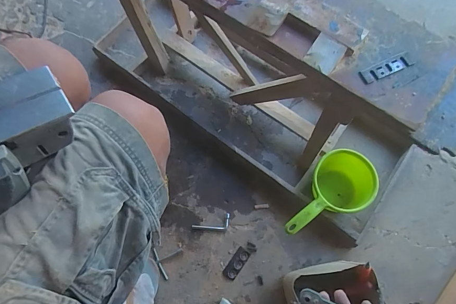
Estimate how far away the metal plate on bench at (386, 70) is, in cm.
45.6
